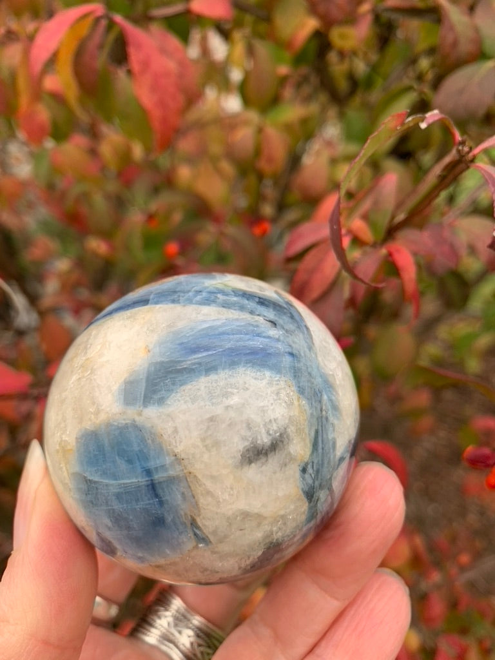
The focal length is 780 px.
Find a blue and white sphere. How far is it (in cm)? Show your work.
Pixel: (202, 428)
Edges: (78, 525), (327, 330)
Size in pixels = sqrt((327 - 78)^2 + (525 - 330)^2) = 316 px
Actual size ≈ 7.8 cm
Depth = focal length * actual size / size in pixels = 780 * 7.8 / 316 = 19.3 cm
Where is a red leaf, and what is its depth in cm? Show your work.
Pixel: (356, 164)
Edges: (334, 250), (407, 111)
Size in pixels = sqrt((407 - 334)^2 + (250 - 111)^2) = 157 px
Actual size ≈ 3.8 cm
Depth = focal length * actual size / size in pixels = 780 * 3.8 / 157 = 18.9 cm
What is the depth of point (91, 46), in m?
0.23
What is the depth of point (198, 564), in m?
0.20
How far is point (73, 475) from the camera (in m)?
0.20
